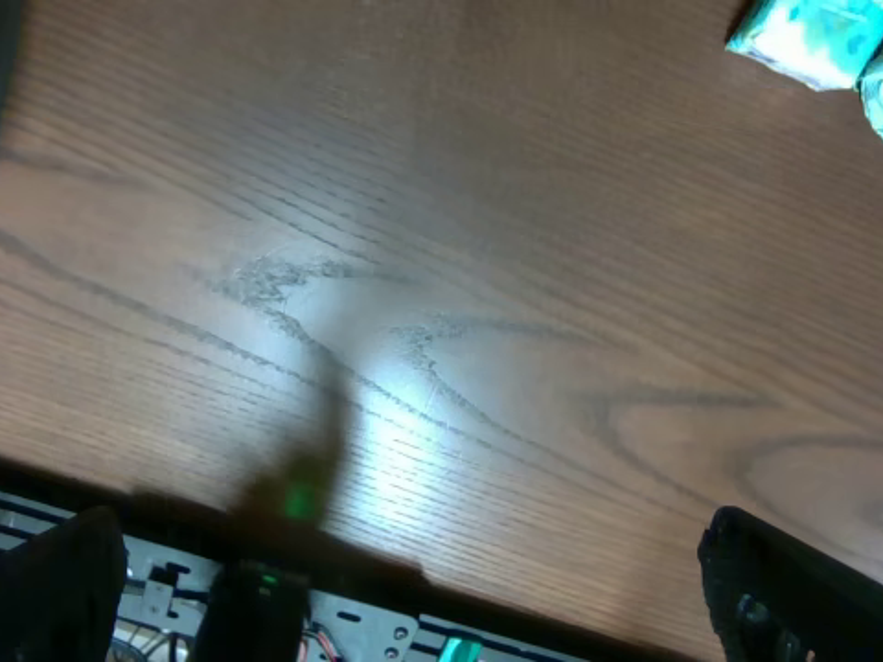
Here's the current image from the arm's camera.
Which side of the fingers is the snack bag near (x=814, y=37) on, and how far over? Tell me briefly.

16.7 cm right, more or less.

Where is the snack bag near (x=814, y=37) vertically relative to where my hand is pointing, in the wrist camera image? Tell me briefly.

7.4 cm up relative to the gripper axis.

